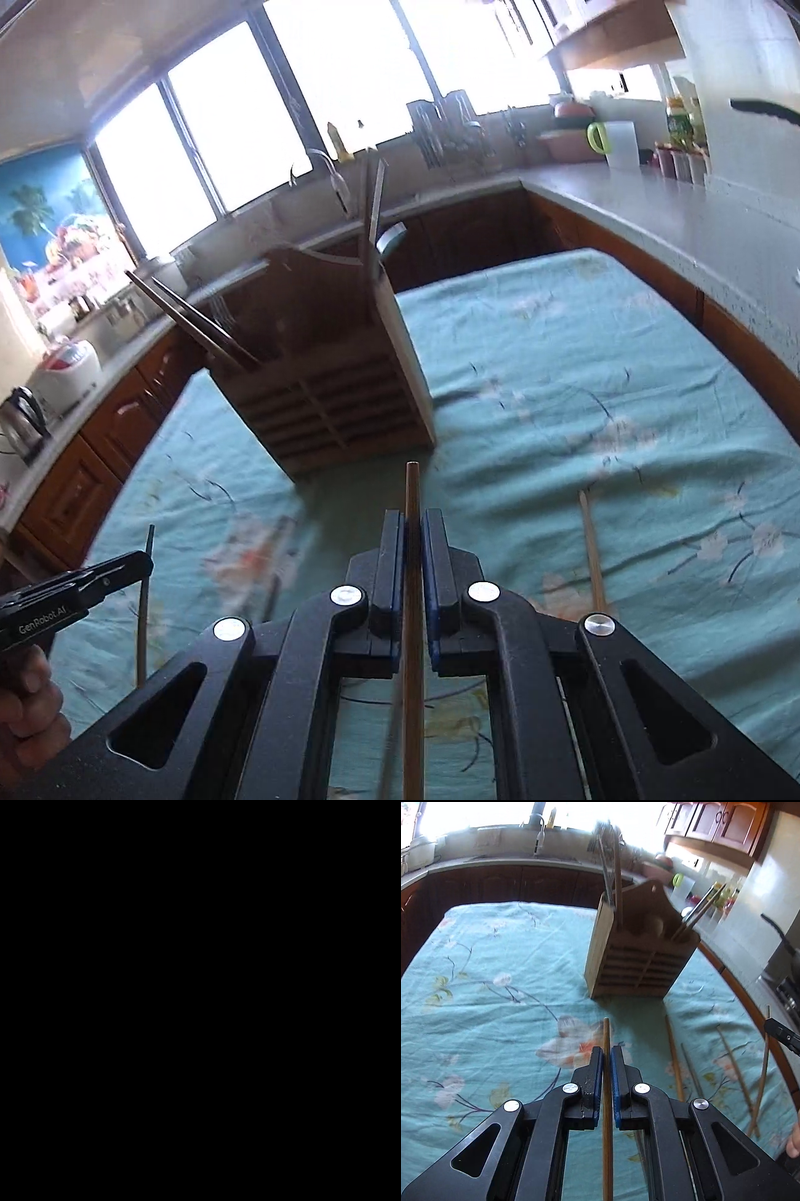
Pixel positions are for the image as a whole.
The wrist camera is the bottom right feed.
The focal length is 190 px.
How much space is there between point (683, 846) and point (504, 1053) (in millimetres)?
2019

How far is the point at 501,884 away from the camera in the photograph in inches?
35.58

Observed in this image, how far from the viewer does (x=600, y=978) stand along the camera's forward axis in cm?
26.3

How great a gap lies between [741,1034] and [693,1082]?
0.691 ft

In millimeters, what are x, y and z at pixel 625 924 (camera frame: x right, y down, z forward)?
(34, -106, 249)

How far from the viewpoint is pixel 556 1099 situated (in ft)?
0.211

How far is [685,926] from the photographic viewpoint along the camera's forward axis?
264mm

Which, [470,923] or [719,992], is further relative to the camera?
[719,992]

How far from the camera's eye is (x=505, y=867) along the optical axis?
82.9 centimetres

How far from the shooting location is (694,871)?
1.164 meters

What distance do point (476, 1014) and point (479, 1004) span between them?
17mm

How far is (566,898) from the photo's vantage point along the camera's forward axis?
1.102m

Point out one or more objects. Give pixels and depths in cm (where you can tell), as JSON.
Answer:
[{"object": "teal floral cloth", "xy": [496, 973], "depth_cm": 26.9}, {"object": "wooden chopstick", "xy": [606, 1035]}]

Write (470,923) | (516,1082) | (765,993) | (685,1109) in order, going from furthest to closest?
(765,993)
(470,923)
(516,1082)
(685,1109)

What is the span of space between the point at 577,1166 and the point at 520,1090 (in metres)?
0.097

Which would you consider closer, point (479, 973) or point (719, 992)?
point (479, 973)

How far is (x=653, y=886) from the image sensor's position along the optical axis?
0.234 metres

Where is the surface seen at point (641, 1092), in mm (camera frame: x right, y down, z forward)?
(16, 35, 68)
